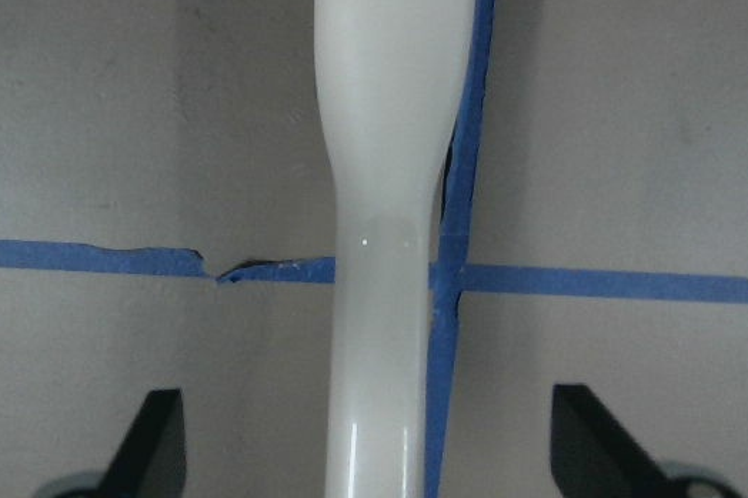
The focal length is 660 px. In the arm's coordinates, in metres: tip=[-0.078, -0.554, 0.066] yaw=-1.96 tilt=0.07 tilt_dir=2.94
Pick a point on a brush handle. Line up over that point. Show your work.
Brush handle: at (391, 110)
Going straight down, the gripper lands at: (365, 407)
Gap right in the image: about 0.007 m
Gap up in the image: about 0.072 m
Image right, in the arm's axes = (cos(yaw), sin(yaw)) = (cos(-1.96), sin(-1.96)) = (-0.379, -0.925)
Image up, in the arm's axes = (-sin(yaw), cos(yaw)) = (0.925, -0.379)
Move = gap right * image right + gap up * image up = 0.007 * (-0.379, -0.925) + 0.072 * (0.925, -0.379) = (0.064, -0.034) m
Goal = tip + move = (-0.078, -0.554) + (0.064, -0.034) = (-0.014, -0.588) m
Distance to move = sqrt(0.064^2 + (-0.034)^2) = 0.072 m
Lined up to begin with (within 0.02 m)? 0.072 >= 0.02, so no
